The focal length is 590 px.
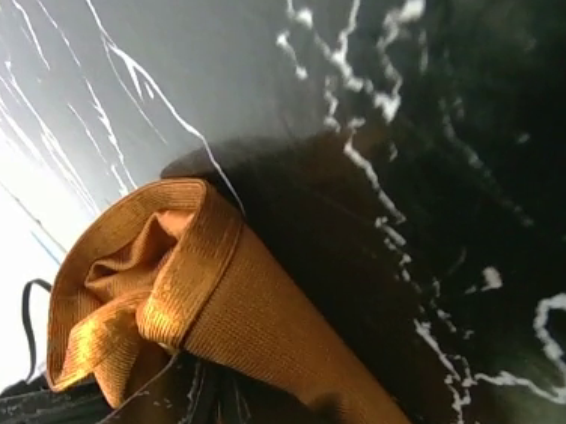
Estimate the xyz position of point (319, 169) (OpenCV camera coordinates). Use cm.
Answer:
(0.5, -0.5, 7.7)

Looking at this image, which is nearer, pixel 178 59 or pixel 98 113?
pixel 178 59

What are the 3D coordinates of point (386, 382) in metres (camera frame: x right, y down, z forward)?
(0.018, 0.030, 0.105)

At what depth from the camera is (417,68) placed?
0.053 meters

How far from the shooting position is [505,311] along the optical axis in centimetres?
6.5

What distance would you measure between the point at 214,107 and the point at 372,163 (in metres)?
0.031

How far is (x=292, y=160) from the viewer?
8.1cm

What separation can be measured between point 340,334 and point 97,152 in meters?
0.095

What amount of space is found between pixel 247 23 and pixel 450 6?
0.093ft

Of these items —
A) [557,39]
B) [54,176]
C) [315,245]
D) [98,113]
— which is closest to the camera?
[557,39]

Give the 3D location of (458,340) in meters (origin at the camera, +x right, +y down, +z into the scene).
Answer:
(0.022, 0.016, 0.076)

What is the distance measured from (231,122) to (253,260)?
0.080 feet

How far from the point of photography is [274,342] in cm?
9.6

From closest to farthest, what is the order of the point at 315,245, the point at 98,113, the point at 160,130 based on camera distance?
the point at 315,245 < the point at 160,130 < the point at 98,113

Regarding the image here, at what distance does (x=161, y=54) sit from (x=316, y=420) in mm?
59

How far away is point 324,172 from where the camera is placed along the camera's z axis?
76 millimetres

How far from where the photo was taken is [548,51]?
1.70 inches

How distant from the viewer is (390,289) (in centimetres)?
8.2

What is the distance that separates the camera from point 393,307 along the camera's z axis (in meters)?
0.085

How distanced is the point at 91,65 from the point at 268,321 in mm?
67

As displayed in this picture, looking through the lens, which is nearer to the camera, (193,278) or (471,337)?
(471,337)

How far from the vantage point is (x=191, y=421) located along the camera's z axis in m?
0.079

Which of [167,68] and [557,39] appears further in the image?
[167,68]
